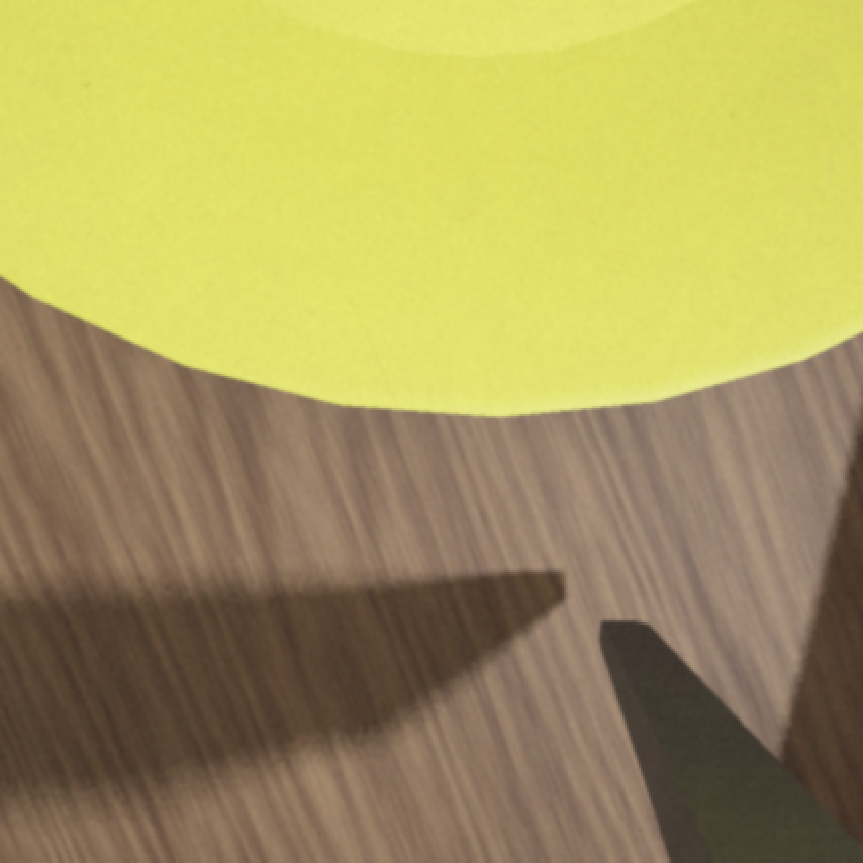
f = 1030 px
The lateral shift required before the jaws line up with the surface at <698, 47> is 6.5 cm right.
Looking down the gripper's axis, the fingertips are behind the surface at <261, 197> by 1.8 cm.
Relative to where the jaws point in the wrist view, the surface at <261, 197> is 5.9 cm up.
